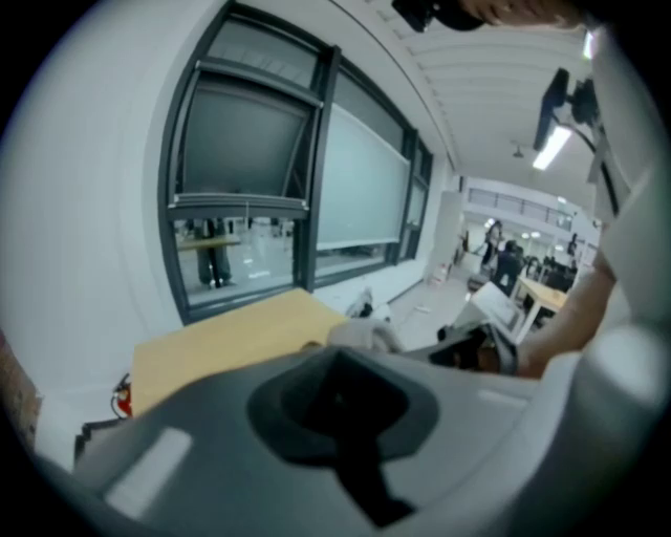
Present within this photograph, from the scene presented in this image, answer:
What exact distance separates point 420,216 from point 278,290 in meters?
2.657

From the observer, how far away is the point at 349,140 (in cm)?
118.2

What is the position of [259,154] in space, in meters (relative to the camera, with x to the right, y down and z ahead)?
(-0.541, -0.793, 0.894)

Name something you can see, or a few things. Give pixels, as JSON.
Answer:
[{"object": "cloth", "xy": [363, 334]}]

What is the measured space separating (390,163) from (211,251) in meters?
2.272

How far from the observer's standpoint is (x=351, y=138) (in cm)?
119.2

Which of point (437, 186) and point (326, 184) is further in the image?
point (437, 186)

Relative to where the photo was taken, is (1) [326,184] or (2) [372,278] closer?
(1) [326,184]

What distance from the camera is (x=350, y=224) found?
5.002ft

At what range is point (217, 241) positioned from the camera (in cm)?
142.4

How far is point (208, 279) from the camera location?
66.04 inches

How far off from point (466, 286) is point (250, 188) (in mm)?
3703

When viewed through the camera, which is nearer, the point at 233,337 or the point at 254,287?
the point at 233,337

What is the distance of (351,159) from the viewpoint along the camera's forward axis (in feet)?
4.183

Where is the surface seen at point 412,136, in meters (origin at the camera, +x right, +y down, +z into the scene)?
(1.099, -1.932, 1.787)

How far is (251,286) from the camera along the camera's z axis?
1246 millimetres

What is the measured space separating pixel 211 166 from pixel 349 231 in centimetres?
124.7

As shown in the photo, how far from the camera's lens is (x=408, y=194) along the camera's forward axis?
80.37 inches
